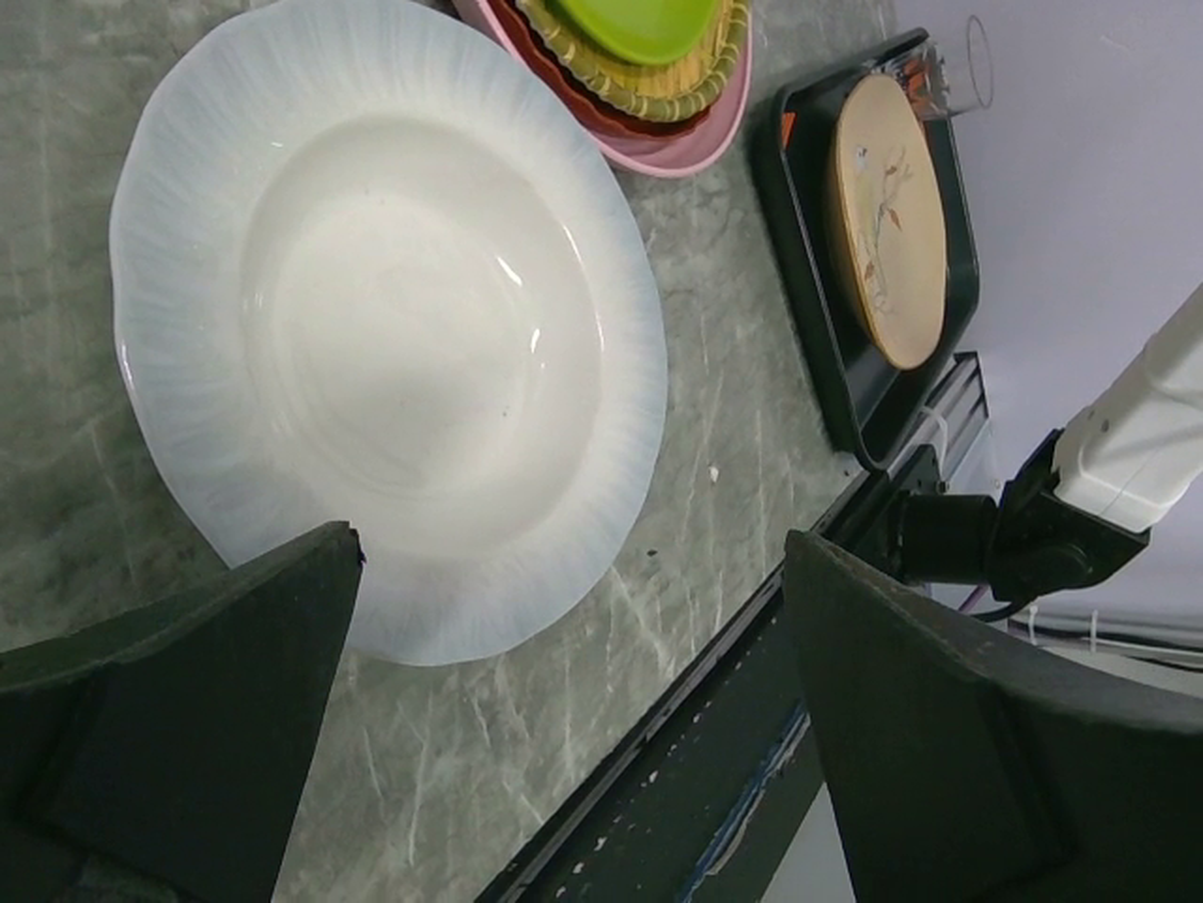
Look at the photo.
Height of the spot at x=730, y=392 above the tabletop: 0 millimeters
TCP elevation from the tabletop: 98 millimeters
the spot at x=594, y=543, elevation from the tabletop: 35 millimeters
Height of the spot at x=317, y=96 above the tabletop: 34 millimeters
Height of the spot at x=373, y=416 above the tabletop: 0 millimeters
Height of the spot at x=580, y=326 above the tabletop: 26 millimeters
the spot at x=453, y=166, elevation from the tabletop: 22 millimeters
